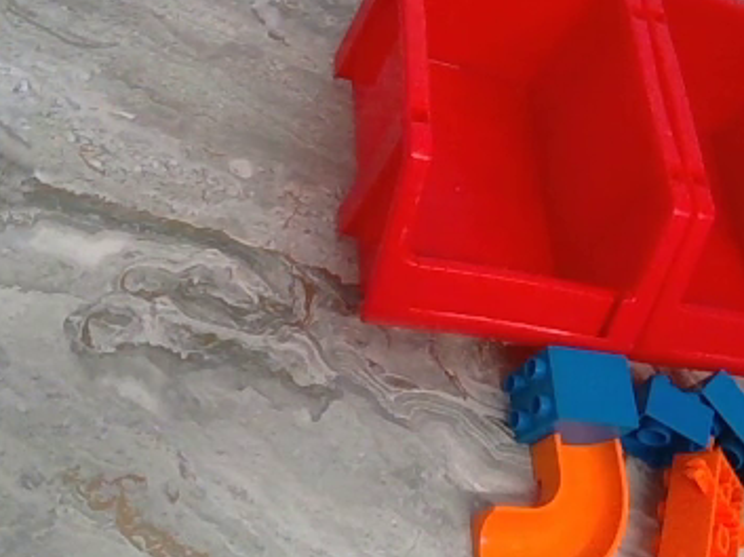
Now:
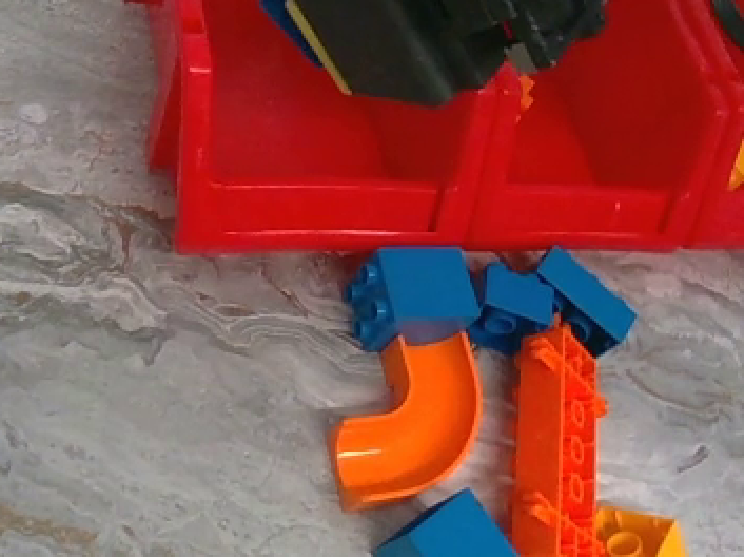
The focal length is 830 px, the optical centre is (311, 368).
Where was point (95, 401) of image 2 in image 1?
[262, 447]
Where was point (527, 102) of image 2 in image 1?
[700, 222]
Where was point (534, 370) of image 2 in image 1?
[684, 488]
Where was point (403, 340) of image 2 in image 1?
[559, 438]
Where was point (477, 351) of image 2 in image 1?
[626, 459]
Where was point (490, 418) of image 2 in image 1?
[630, 529]
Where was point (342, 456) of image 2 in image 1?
[485, 541]
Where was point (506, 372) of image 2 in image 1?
[651, 485]
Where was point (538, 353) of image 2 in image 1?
[693, 473]
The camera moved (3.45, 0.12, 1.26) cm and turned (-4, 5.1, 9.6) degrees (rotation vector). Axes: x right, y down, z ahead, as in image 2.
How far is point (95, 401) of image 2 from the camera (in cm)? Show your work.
Match in image 1: (262, 447)
Lens distortion: small
Corrected for the turn = (262, 447) rotated by (4, -5.1, -9.6) degrees = (197, 403)
Parallax in x = 197 - 95 = 102 px
Pixels from centre = 197 - 311 = -114 px
Depth = (focal length * move right - pixels from centre * move ahead) / parallax = (830 * 3.45 - (-114) * 1.26) / 102 = (2863.5 - (-143.64)) / 102 = 3007.14 / 102 = 29.5 cm
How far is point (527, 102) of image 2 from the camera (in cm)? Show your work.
Match in image 1: (700, 222)
Lens distortion: small
Corrected for the turn = (700, 222) rotated by (4, -5.1, -9.6) degrees = (586, 112)
Parallax in x = 586 - 527 = 59 px
Pixels from centre = 586 - 311 = 275 px
Depth = (focal length * move right - pixels from centre * move ahead) / parallax = (830 * 3.45 - 275 * 1.26) / 59 = (2863.5 - 346.5) / 59 = 2517 / 59 = 42.7 cm
